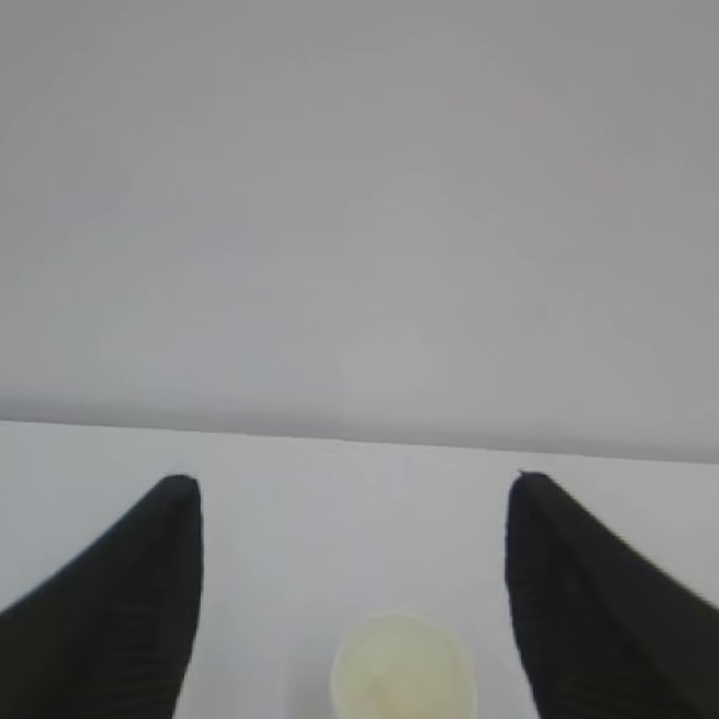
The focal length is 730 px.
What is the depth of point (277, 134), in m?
0.493
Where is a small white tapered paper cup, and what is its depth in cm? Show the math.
Location: (403, 667)
Endpoints: (333, 667), (471, 667)
Span in pixels = 471 - 333 = 138 px
True span: about 6.8 cm
Distance from the camera = focal length * true span / span in pixels = 730 * 6.8 / 138 = 36.0 cm
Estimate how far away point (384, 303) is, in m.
0.568
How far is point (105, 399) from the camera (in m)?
0.617
